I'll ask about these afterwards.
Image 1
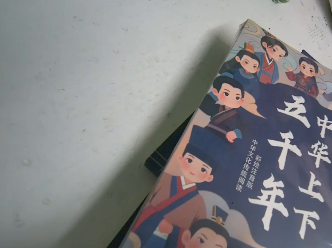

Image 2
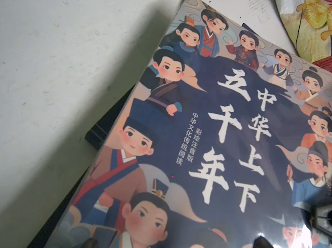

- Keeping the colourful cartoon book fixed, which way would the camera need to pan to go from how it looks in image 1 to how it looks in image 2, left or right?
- right
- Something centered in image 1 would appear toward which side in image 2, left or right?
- left
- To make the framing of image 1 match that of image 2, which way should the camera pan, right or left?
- right
